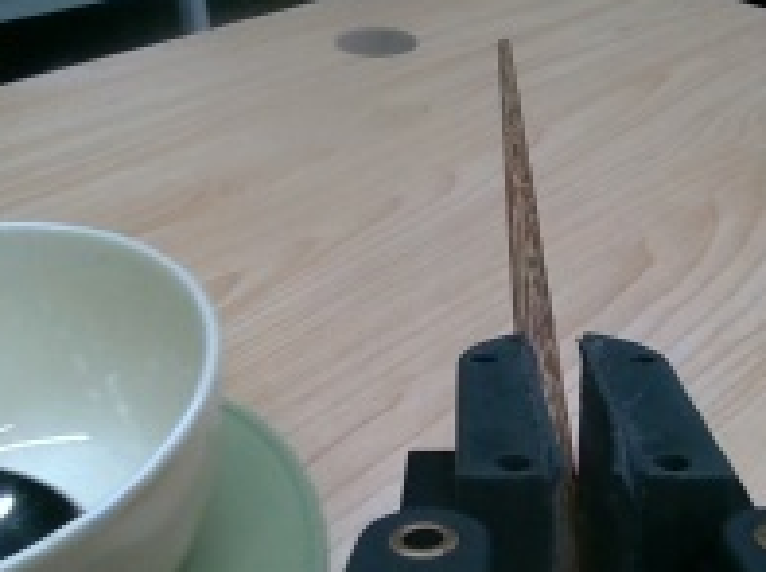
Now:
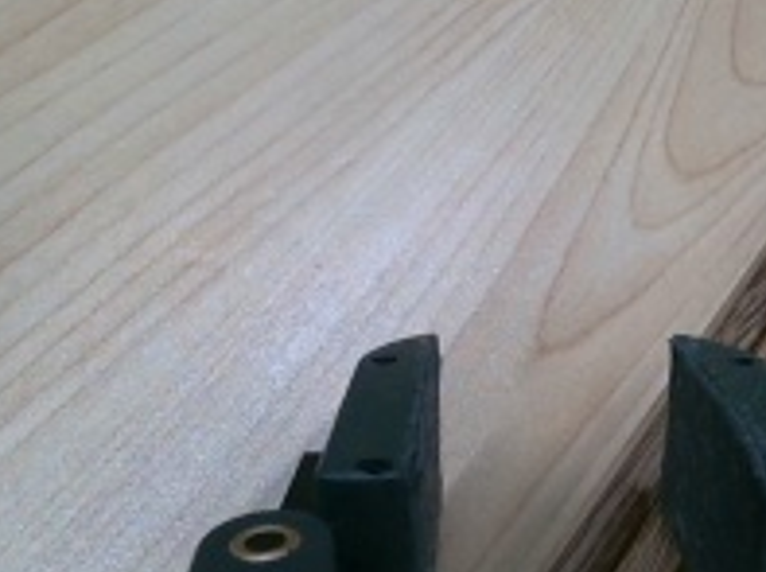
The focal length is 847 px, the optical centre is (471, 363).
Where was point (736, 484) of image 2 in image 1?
on the gripper
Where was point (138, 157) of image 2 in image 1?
hidden
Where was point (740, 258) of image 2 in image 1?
out of view
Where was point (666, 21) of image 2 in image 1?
out of view
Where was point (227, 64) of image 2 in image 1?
hidden
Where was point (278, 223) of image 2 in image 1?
out of view
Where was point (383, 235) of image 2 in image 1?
out of view
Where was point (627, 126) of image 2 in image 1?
out of view
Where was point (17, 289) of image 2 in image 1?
out of view
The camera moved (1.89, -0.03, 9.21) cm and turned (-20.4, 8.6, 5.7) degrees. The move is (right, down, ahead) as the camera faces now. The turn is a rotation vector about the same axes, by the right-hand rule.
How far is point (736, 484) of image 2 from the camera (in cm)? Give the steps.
In image 1: it moves with the camera, so can't triangulate
Depth by eye ≈ 7.8 cm
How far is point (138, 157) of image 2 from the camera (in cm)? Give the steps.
In image 1: hidden, so can't triangulate
Depth by eye ≈ 14.1 cm
